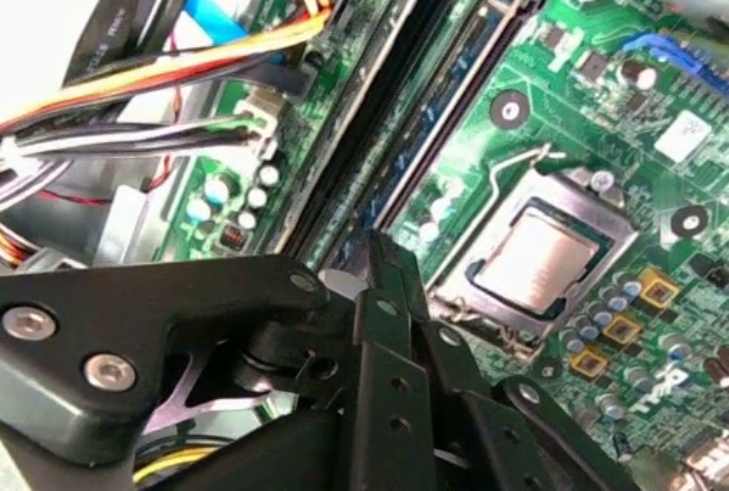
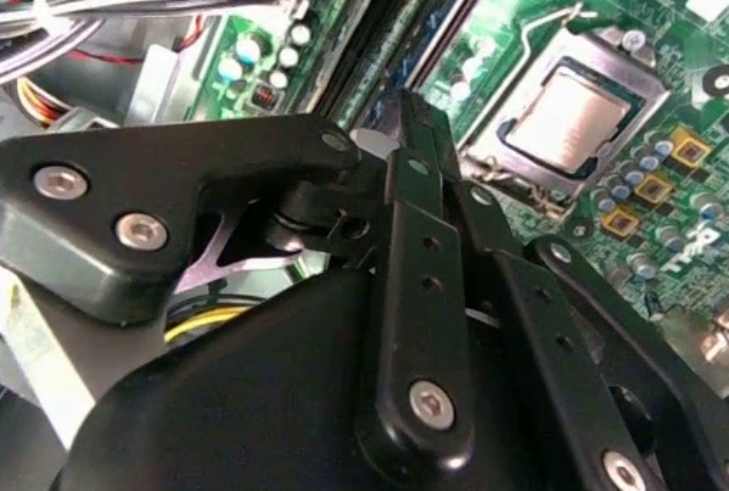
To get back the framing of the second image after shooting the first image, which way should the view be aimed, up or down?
down
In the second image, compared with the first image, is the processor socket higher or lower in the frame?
higher
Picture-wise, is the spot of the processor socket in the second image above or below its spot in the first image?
above
